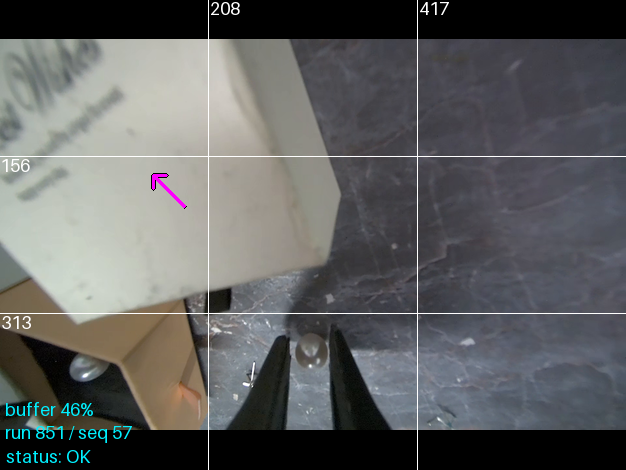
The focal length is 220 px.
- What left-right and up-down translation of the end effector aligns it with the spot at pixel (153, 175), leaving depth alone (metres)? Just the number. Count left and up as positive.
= 0.027, 0.079
